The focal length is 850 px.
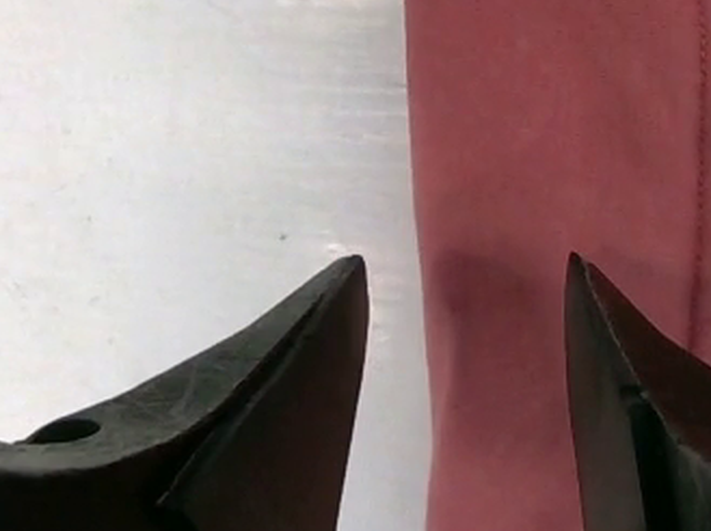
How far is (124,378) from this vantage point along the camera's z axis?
9.47 inches

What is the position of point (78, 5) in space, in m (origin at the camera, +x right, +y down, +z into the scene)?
(-0.069, -0.065, 0.220)

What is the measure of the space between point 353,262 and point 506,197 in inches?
1.44

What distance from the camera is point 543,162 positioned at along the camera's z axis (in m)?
0.166

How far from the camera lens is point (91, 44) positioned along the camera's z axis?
8.70 inches

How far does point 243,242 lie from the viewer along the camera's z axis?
0.219 metres

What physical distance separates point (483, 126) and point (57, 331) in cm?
13.7

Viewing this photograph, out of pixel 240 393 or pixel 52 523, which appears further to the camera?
pixel 240 393

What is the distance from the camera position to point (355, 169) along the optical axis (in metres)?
0.203

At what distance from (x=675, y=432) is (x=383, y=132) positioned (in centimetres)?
13.5

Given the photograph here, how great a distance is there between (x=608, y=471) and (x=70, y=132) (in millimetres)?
178

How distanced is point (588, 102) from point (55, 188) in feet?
0.471

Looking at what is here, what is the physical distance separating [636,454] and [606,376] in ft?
0.070

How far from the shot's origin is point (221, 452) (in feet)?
0.261

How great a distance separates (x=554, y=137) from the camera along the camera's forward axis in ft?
0.539

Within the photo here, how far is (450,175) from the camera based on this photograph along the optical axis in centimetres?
17.0

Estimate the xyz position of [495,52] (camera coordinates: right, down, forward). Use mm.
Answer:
(28, -42, 165)

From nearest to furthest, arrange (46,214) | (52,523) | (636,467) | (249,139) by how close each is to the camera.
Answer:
(52,523) → (636,467) → (249,139) → (46,214)

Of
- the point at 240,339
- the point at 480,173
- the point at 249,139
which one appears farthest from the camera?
the point at 249,139

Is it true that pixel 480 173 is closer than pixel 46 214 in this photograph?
Yes

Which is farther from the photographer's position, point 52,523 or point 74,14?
point 74,14

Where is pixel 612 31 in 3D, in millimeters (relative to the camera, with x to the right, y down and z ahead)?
(50, -45, 157)

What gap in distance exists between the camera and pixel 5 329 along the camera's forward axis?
9.87 inches
